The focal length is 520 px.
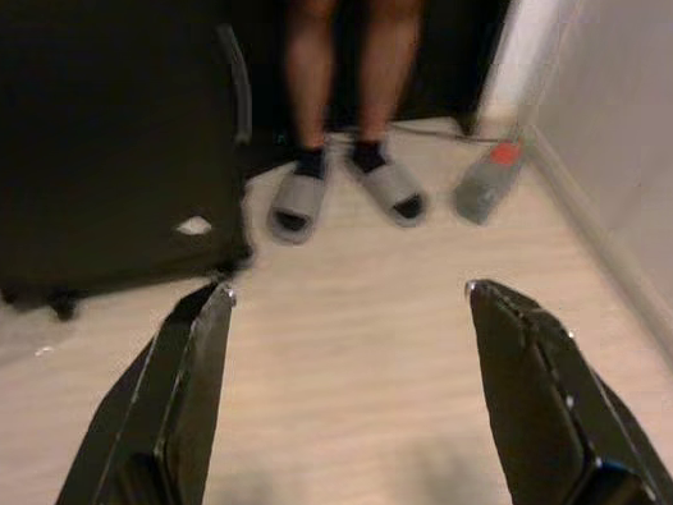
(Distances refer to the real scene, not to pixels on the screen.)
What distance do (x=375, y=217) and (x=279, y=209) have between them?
0.743 feet

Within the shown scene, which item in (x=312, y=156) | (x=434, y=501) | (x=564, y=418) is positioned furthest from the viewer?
(x=312, y=156)

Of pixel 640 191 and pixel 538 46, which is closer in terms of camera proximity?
pixel 640 191

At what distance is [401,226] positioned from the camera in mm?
1218

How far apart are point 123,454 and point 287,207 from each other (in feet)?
3.629

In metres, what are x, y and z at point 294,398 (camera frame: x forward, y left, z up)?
(0.951, 0.075, -0.264)

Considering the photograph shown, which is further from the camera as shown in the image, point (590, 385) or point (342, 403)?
point (342, 403)

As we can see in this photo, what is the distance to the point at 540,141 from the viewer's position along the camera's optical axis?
1309mm

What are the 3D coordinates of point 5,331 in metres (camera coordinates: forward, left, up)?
(0.997, 0.641, -0.154)

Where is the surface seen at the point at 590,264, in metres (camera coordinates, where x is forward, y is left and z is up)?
(1.165, -0.554, -0.025)

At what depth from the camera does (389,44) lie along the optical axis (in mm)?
1022

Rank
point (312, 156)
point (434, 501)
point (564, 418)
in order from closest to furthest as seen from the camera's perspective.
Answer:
1. point (564, 418)
2. point (434, 501)
3. point (312, 156)

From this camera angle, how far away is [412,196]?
120.5 centimetres

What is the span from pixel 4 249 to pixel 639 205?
1166 mm

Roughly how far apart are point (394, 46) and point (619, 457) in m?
1.052

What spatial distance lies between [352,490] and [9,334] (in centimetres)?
70.8

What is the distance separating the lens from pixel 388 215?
1.235m

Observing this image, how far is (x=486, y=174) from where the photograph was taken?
1163mm

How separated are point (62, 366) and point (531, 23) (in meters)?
1.228

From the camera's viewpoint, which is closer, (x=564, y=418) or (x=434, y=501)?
(x=564, y=418)

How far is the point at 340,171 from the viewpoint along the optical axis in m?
1.325

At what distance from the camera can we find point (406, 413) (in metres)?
0.941

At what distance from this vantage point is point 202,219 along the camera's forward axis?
0.936m
